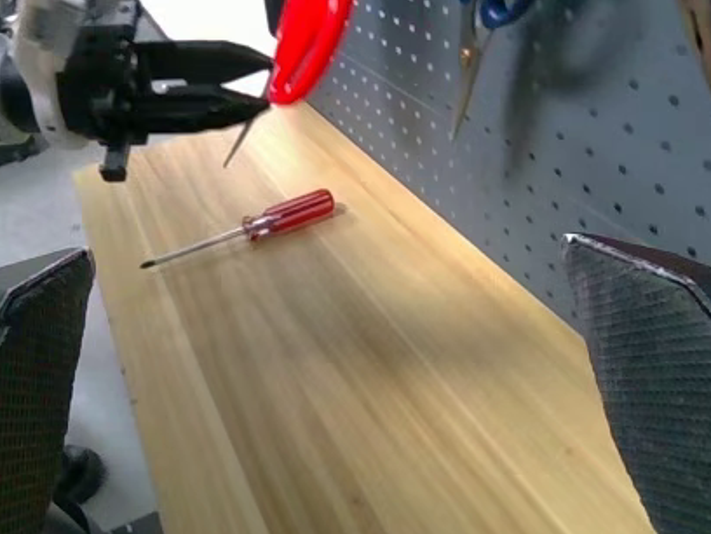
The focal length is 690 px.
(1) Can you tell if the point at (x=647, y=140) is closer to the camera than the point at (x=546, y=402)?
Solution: Yes.
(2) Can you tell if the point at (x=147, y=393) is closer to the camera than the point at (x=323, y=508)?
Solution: No.
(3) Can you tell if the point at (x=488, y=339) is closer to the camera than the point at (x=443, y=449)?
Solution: No.
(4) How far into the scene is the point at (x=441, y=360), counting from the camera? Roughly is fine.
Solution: About 47 cm.
